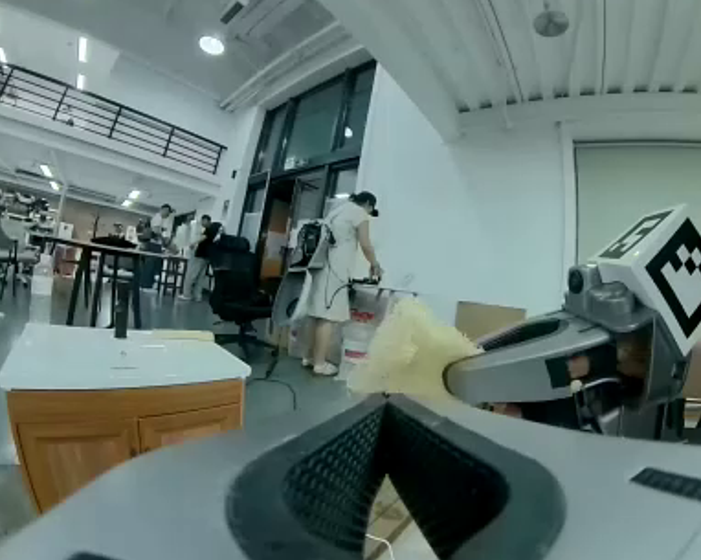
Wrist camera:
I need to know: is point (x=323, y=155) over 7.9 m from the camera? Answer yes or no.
No
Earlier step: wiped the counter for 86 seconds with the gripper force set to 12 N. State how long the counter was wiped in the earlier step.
86 seconds
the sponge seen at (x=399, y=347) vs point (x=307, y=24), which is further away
Point (x=307, y=24) lies farther out.
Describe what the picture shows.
A gripper camera view of a large indoor workspace shows a wooden sink cabinet, another gripper holding a pale yellow spongy item, and several people in the background.
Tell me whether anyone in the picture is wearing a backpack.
Yes, the person in the light-colored dress is wearing a backpack.
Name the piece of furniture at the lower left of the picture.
A wooden cabinet with a white sink top
